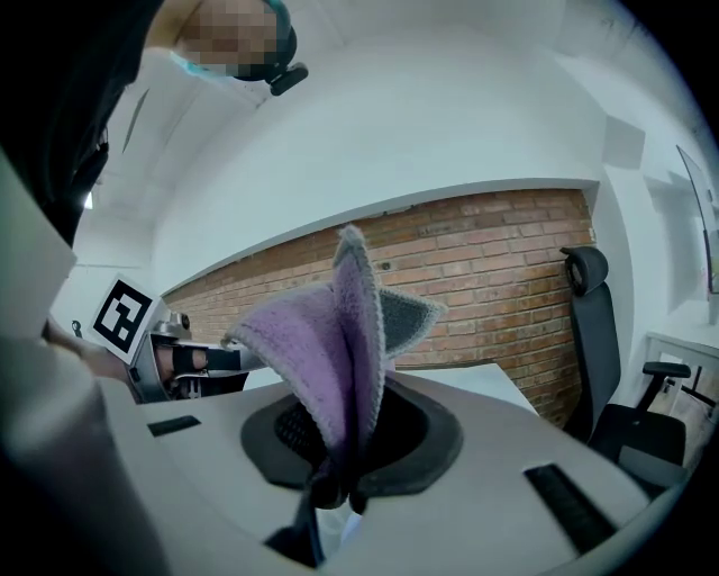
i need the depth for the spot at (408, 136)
about 529 mm
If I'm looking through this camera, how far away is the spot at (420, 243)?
about 666 mm
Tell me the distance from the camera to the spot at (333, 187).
about 639 mm
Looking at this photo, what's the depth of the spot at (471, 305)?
about 596 mm
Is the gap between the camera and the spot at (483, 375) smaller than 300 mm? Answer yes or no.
no
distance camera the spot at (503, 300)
about 549 mm
